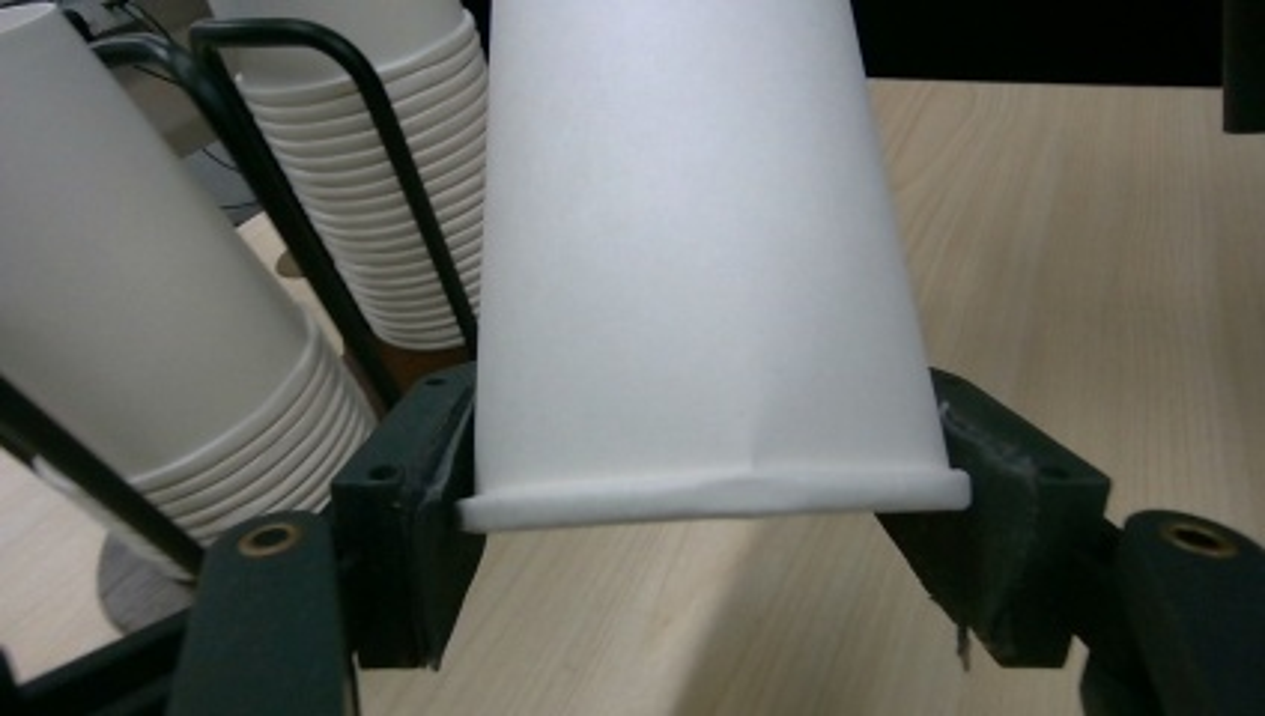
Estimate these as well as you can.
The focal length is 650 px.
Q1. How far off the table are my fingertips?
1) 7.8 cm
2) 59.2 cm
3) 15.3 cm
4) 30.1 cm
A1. 1

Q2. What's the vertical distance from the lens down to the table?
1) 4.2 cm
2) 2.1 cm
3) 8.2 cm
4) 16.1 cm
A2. 4

